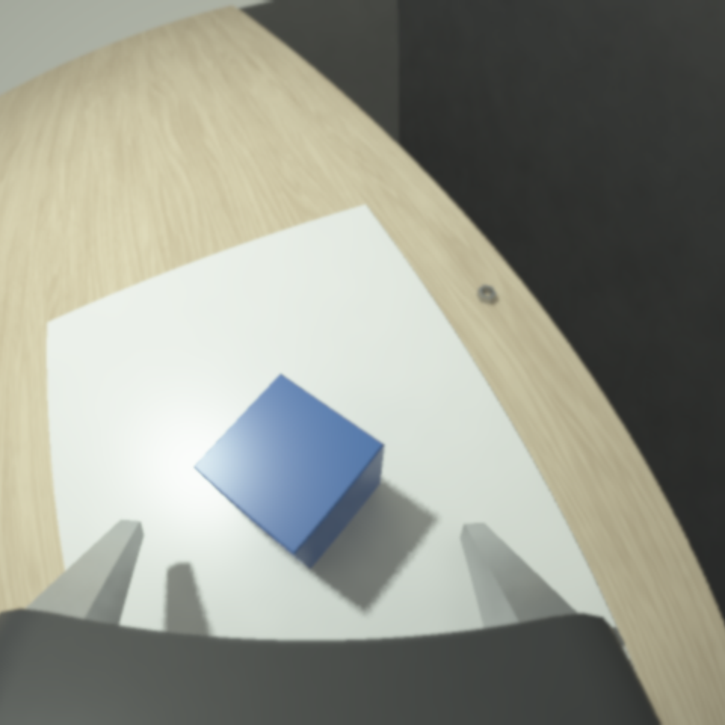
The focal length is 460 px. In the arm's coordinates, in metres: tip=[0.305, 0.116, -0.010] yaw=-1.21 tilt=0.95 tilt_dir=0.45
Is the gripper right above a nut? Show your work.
Nut: pixel (487, 290)
Going straight down, the gripper lands at: (307, 543)
Error right in the picture ≈ 0.095 m
Error up in the picture ≈ 0.142 m
Picture right, in the arm's axes = (cos(yaw), sin(yaw)) = (cos(-1.21), sin(-1.21)) = (0.353, -0.936)
Picture up, in the arm's axes = (-sin(yaw), cos(yaw)) = (0.936, 0.353)
Move = error right × picture right + error up × picture up = 0.095 × (0.353, -0.936) + 0.142 × (0.936, 0.353) = (0.166, -0.039) m
Goal = tip + move = (0.305, 0.116) + (0.166, -0.039) = (0.471, 0.077) m
Distance to move = √(0.166² + (-0.039)²) = 0.171 m
Lined up (within 0.02 m)? 0.171 ≥ 0.02, so no
